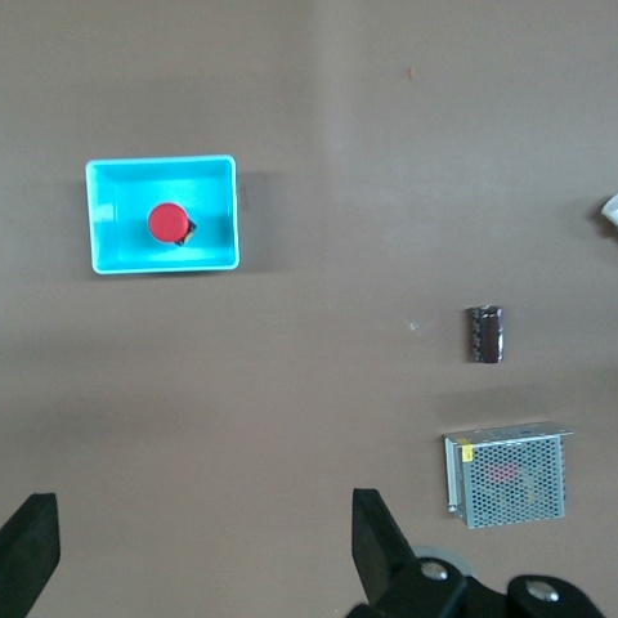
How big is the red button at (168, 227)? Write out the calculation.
True size ≈ 3.8 cm
Endpoints: (168, 202), (168, 242)
Size in the image = 242 - 202 = 40 px
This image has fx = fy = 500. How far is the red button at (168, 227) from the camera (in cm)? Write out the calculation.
Depth = focal length · true size / size in the image = 500 · 3.8 / 40 = 47.5 cm
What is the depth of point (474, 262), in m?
0.556
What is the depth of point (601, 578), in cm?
60.1
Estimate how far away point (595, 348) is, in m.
0.567
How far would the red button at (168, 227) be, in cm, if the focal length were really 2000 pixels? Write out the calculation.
Depth = focal length · true size / size in the image = 2000 · 3.8 / 40 = 190.0 cm
